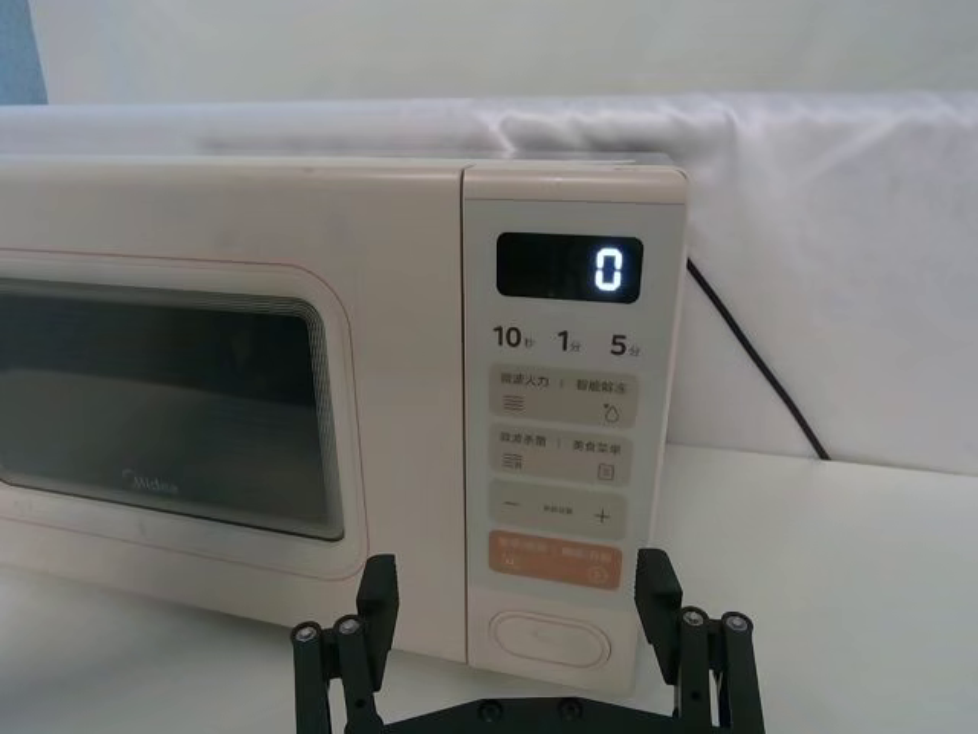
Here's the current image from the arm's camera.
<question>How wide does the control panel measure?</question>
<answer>7.9 centimetres</answer>
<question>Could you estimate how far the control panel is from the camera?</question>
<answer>24.4 centimetres</answer>
